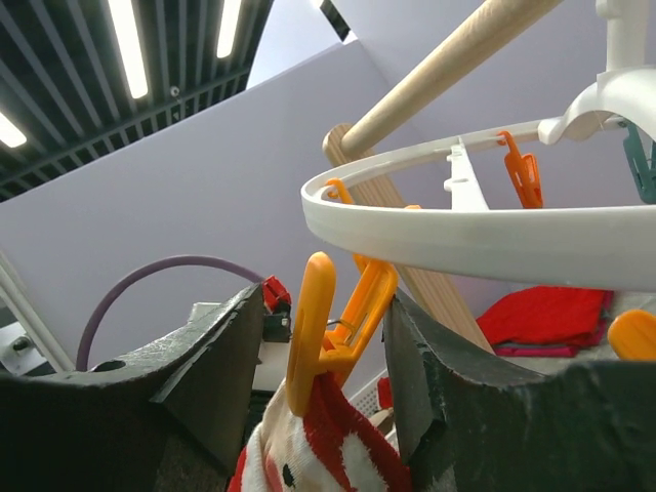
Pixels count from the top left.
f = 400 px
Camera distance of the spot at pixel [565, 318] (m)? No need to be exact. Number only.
0.85
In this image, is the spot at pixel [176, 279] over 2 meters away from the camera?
No
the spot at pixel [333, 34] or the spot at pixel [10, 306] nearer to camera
spot at pixel [10, 306]
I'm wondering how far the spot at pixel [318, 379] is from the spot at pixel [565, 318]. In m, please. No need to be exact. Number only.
0.89
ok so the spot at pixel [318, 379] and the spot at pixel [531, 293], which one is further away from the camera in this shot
spot at pixel [531, 293]
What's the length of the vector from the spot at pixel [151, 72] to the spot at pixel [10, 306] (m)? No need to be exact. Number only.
3.00
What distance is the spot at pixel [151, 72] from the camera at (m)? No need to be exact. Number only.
3.22
